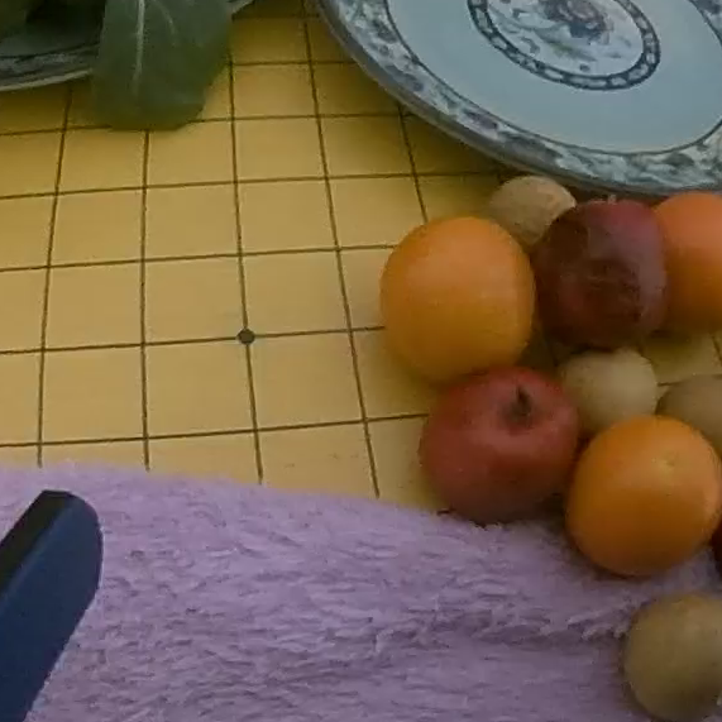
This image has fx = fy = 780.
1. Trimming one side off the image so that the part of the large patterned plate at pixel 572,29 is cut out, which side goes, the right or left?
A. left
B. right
B.
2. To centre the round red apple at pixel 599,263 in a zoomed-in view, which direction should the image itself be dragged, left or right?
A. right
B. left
B.
